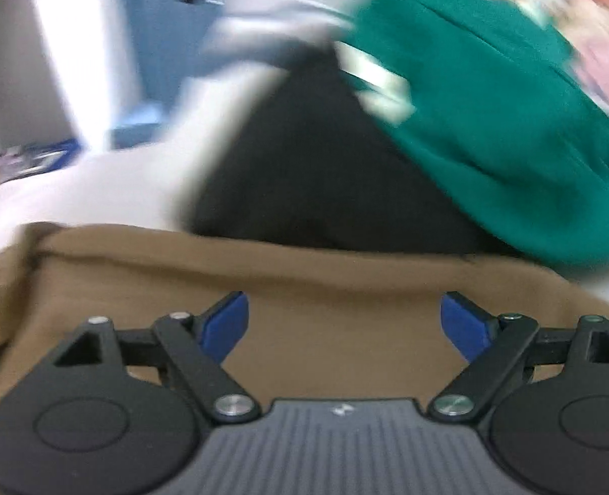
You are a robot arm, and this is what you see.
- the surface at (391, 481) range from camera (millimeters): 44
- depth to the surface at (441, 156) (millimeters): 263
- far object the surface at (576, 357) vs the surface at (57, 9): surface at (57, 9)
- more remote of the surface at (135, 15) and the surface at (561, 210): surface at (135, 15)
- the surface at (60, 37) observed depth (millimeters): 1154
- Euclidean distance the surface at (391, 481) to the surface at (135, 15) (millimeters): 2506
